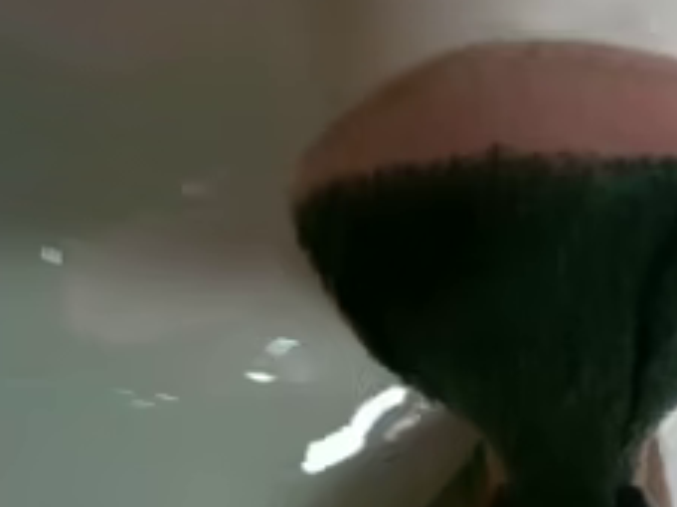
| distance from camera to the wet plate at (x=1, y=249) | 0.112 metres |
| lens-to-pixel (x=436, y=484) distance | 0.123 metres |
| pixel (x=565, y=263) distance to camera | 0.085 metres |
